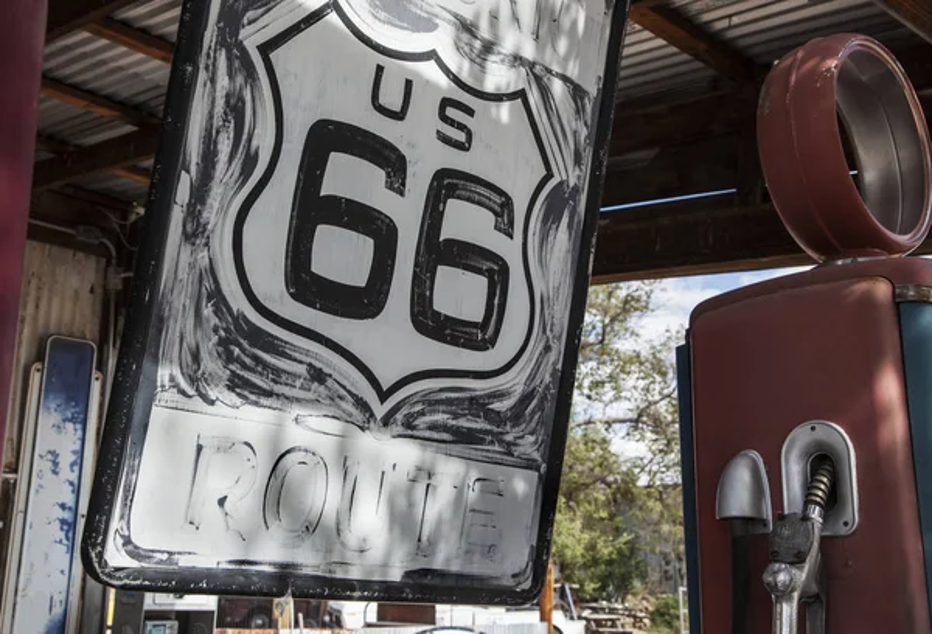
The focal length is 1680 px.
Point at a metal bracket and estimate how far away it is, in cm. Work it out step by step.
Pixel: (800, 473)
Edge pixels: (803, 423), (844, 535)
Span in pixels = sqrt((844 - 803)**2 + (535 - 423)**2) = 119 px
Real span ~ 17.0 cm
Distance from the camera = focal length * real span / span in pixels = 1680 * 17.0 / 119 = 240.0 cm
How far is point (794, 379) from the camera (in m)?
2.467
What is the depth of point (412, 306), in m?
2.326
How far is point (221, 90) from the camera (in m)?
2.097
